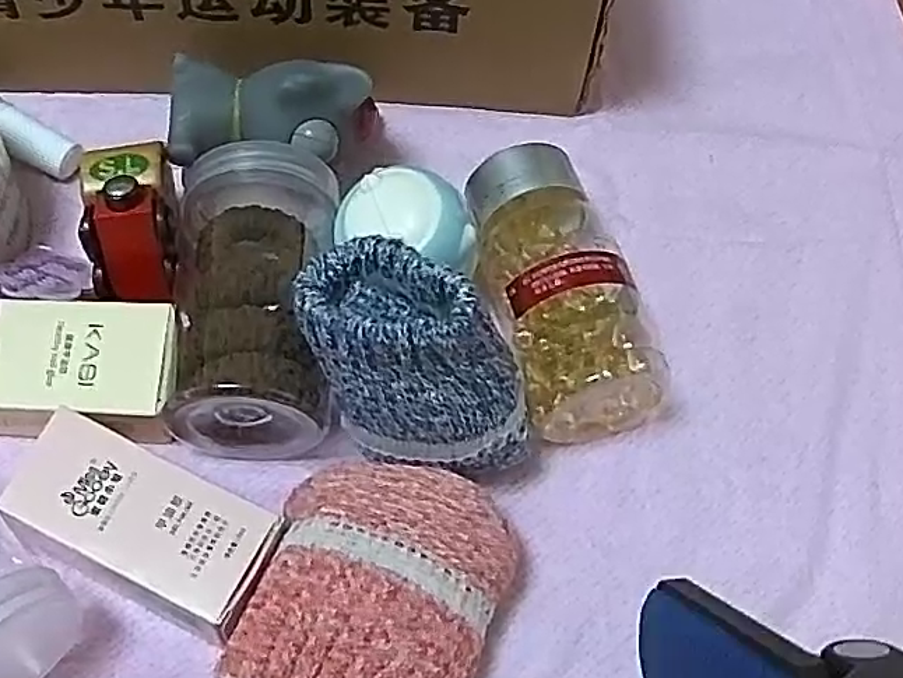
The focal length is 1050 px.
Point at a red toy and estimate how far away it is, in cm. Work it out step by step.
Position in the image: (130, 232)
Edge pixels: (121, 146), (127, 303)
Apparent size = sqrt((127 - 121)^2 + (303 - 146)^2) = 157 px
Physical size: about 5.3 cm
Depth = focal length * physical size / apparent size = 1050 * 5.3 / 157 = 35.4 cm
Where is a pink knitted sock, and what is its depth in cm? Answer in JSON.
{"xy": [375, 614], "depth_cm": 27.7}
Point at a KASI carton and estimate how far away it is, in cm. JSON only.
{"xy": [63, 372], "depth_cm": 33.0}
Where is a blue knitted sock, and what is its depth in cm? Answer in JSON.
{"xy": [417, 362], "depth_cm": 27.8}
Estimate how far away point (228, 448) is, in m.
0.331
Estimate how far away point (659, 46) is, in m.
0.414
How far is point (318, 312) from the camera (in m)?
0.287
